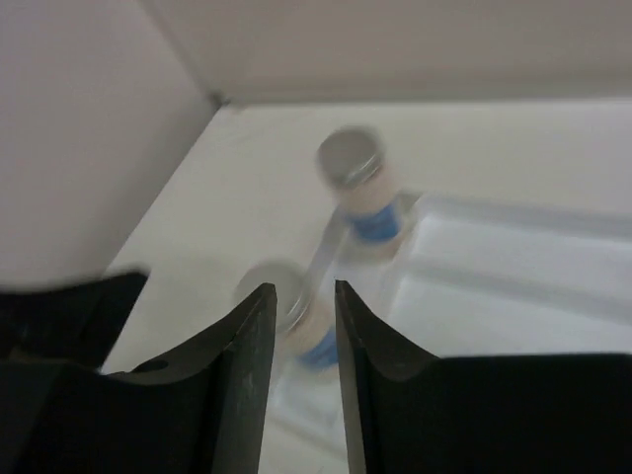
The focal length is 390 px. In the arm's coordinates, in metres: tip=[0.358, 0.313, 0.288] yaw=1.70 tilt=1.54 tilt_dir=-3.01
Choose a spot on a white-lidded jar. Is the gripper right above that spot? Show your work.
White-lidded jar: pixel (354, 168)
Going straight down, the gripper lands at: (418, 431)
Error right in the image ≈ 0.002 m
Error up in the image ≈ 0.173 m
Image right, in the arm's axes = (cos(yaw), sin(yaw)) = (cos(1.70), sin(1.70)) = (-0.129, 0.992)
Image up, in the arm's axes = (-sin(yaw), cos(yaw)) = (-0.992, -0.129)
Move = error right × image right + error up × image up = 0.002 × (-0.129, 0.992) + 0.173 × (-0.992, -0.129) = (-0.172, -0.020) m
Goal = tip + move = (0.358, 0.313) + (-0.172, -0.020) = (0.186, 0.293) m
Distance to move = √((-0.172)² + (-0.020)²) = 0.173 m
Lined up (within 0.02 m)? 0.173 ≥ 0.02, so no
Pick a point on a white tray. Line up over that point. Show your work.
White tray: pixel (486, 278)
Going straight down, the gripper lands at: (418, 431)
Error right in the image ≈ 0.092 m
Error up in the image ≈ 0.130 m
Image right, in the arm's axes = (cos(yaw), sin(yaw)) = (cos(1.70), sin(1.70)) = (-0.129, 0.992)
Image up, in the arm's axes = (-sin(yaw), cos(yaw)) = (-0.992, -0.129)
Move = error right × image right + error up × image up = 0.092 × (-0.129, 0.992) + 0.130 × (-0.992, -0.129) = (-0.141, 0.074) m
Goal = tip + move = (0.358, 0.313) + (-0.141, 0.074) = (0.217, 0.387) m
Distance to move = √((-0.141)² + 0.074²) = 0.159 m
Lined up before moving (within 0.02 m)? 0.159 ≥ 0.02, so no
